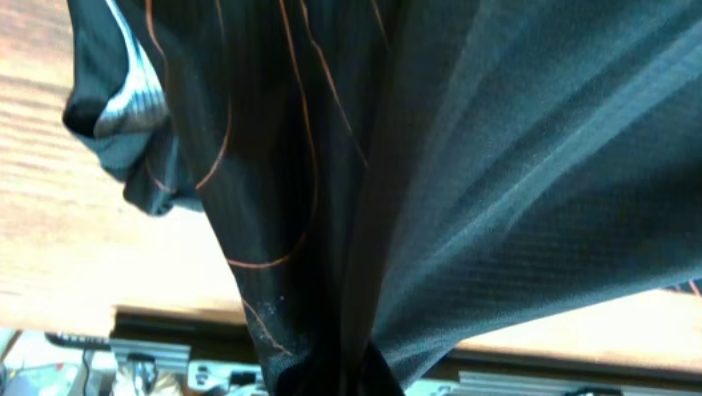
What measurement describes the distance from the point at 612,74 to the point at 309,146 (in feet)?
0.32

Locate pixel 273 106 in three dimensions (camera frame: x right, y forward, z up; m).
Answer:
(-0.023, 0.129, 0.027)

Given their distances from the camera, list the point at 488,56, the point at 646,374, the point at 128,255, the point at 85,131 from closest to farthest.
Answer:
1. the point at 488,56
2. the point at 85,131
3. the point at 128,255
4. the point at 646,374

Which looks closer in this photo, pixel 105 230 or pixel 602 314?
pixel 105 230

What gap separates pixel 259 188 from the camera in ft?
0.44

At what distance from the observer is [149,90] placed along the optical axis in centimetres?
14.2

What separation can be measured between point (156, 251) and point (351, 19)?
165mm

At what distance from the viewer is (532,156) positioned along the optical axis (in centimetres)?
14.8

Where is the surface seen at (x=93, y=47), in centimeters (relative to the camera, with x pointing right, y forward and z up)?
(-7.7, 13.0, 4.5)

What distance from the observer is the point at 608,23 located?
0.409ft

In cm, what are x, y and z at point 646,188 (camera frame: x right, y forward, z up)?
(12.0, 17.4, 0.4)

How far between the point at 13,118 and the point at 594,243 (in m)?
0.23

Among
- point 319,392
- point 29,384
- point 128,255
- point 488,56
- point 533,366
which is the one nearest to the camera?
point 319,392

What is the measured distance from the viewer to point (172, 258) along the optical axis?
232 millimetres

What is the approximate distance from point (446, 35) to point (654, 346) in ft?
1.16

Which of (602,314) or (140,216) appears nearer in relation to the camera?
(140,216)

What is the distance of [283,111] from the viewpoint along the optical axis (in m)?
0.13

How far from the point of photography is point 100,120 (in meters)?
0.15

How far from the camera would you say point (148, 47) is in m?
0.13

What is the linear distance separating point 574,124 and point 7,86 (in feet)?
0.62

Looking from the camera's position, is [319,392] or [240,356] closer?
[319,392]

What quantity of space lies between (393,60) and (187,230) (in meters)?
0.14

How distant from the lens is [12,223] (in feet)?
0.68
